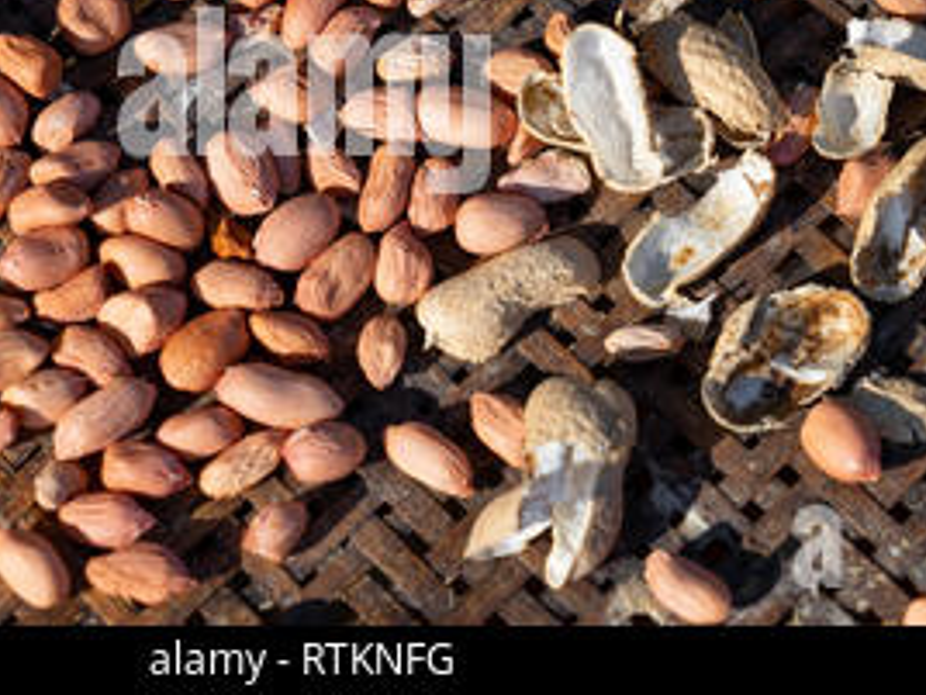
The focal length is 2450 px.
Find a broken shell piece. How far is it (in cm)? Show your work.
Location: (578, 471)
Endpoints: (571, 582), (582, 385)
Size in pixels = √((582 − 571)² + (582 − 385)²) = 197 px
Physical size ≈ 3.0 cm
Depth = focal length × physical size / size in pixels = 2450 × 3.0 / 197 = 37.3 cm
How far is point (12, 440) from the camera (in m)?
0.382
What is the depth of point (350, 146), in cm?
40.3
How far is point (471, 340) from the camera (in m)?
0.385
